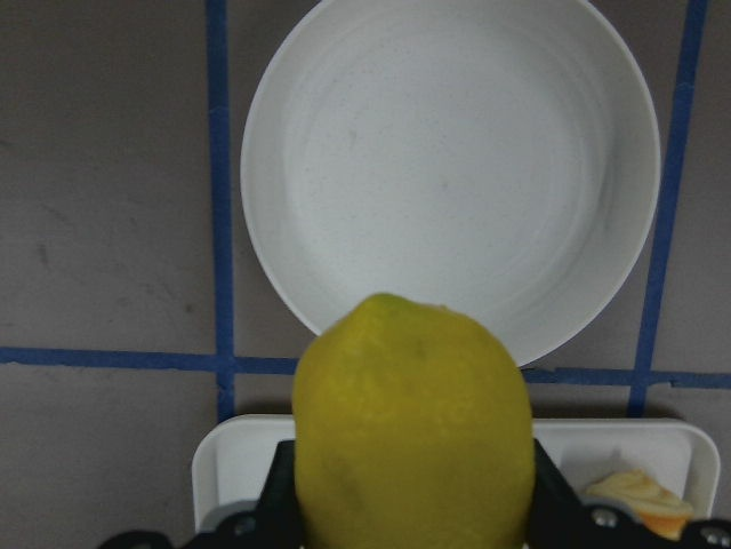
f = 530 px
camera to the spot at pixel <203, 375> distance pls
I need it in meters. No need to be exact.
0.30 meters
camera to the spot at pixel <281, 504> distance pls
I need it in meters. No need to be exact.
0.12 meters
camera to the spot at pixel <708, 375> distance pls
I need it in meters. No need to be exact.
0.31 meters
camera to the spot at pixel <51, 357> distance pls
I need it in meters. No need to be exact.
0.29 meters
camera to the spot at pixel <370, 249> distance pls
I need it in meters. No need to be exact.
0.28 meters
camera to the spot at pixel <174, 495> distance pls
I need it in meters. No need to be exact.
0.32 meters
